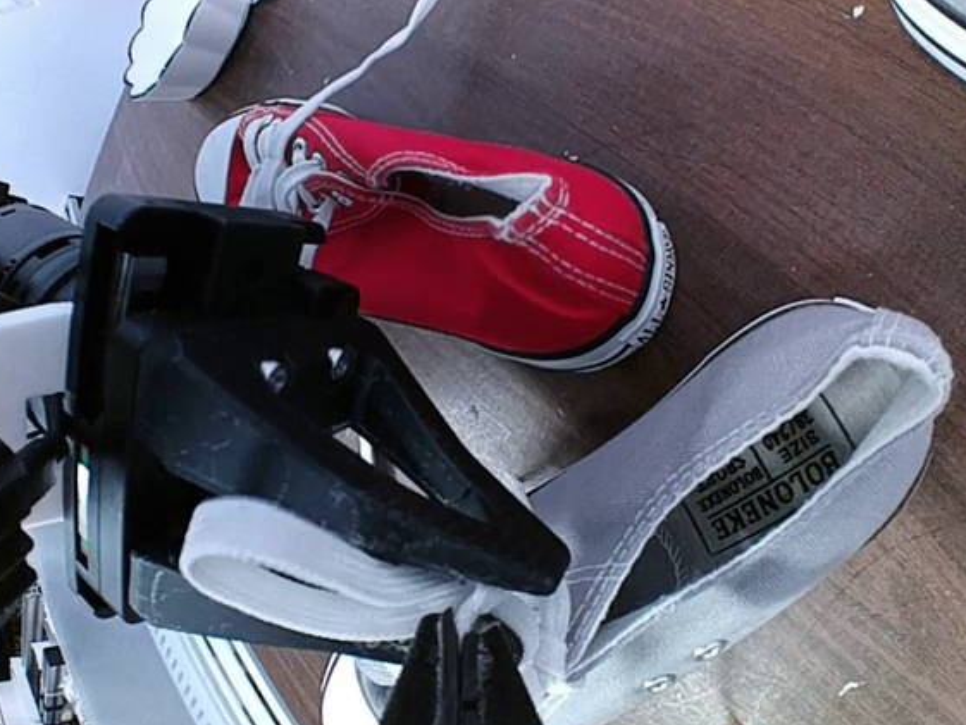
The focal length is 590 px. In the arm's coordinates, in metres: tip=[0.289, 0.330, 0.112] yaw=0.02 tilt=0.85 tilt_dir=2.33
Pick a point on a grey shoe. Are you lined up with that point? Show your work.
Grey shoe: pixel (708, 517)
Where the gripper would land if lowered straight down: (519, 610)
Error right in the picture ≈ 0.022 m
Error up in the picture ≈ 0.010 m
Picture right, in the arm's axes = (cos(yaw), sin(yaw)) = (cos(0.02), sin(0.02)) = (1.000, 0.020)
Picture up, in the arm's axes = (-sin(yaw), cos(yaw)) = (-0.020, 1.000)
Move = error right × picture right + error up × picture up = 0.022 × (1.000, 0.020) + 0.010 × (-0.020, 1.000) = (0.022, 0.010) m
New position = tip + move = (0.289, 0.330) + (0.022, 0.010) = (0.311, 0.340) m
Distance to move = √(0.022² + 0.010²) = 0.024 m
Lined up (within 0.02 m)? 0.024 ≥ 0.02, so no
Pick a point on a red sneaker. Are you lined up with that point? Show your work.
Red sneaker: pixel (529, 255)
Where the gripper would land if lowered straight down: (519, 610)
Error right in the picture ≈ -0.002 m
Error up in the picture ≈ 0.075 m
Picture right, in the arm's axes = (cos(yaw), sin(yaw)) = (cos(0.02), sin(0.02)) = (1.000, 0.020)
Picture up, in the arm's axes = (-sin(yaw), cos(yaw)) = (-0.020, 1.000)
Move = error right × picture right + error up × picture up = -0.002 × (1.000, 0.020) + 0.075 × (-0.020, 1.000) = (-0.004, 0.075) m
New position = tip + move = (0.289, 0.330) + (-0.004, 0.075) = (0.285, 0.405) m
Distance to move = √((-0.004)² + 0.075²) = 0.075 m
Lined up (within 0.02 m)? 0.075 ≥ 0.02, so no
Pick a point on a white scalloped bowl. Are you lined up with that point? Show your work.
White scalloped bowl: pixel (195, 14)
Where the gripper would land if lowered straight down: (519, 610)
Error right in the picture ≈ -0.236 m
Error up in the picture ≈ 0.294 m
Picture right, in the arm's axes = (cos(yaw), sin(yaw)) = (cos(0.02), sin(0.02)) = (1.000, 0.020)
Picture up, in the arm's axes = (-sin(yaw), cos(yaw)) = (-0.020, 1.000)
Move = error right × picture right + error up × picture up = -0.236 × (1.000, 0.020) + 0.294 × (-0.020, 1.000) = (-0.242, 0.289) m
New position = tip + move = (0.289, 0.330) + (-0.242, 0.289) = (0.047, 0.619) m
Distance to move = √((-0.242)² + 0.289²) = 0.377 m
Lined up (within 0.02 m)? 0.377 ≥ 0.02, so no
